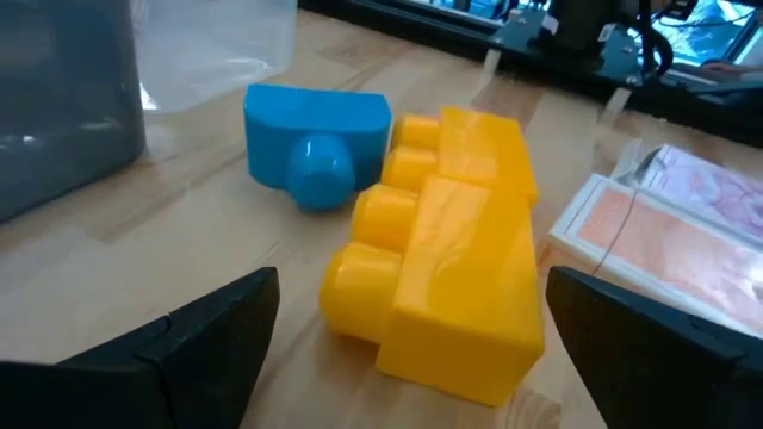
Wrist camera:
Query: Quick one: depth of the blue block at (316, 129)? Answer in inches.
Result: 6.0 inches.
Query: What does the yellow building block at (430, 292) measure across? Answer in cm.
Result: 5.7 centimeters.
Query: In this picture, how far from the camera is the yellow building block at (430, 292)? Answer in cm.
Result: 9.8 centimeters.
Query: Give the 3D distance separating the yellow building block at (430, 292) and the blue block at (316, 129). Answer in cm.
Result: 8.7 centimeters.
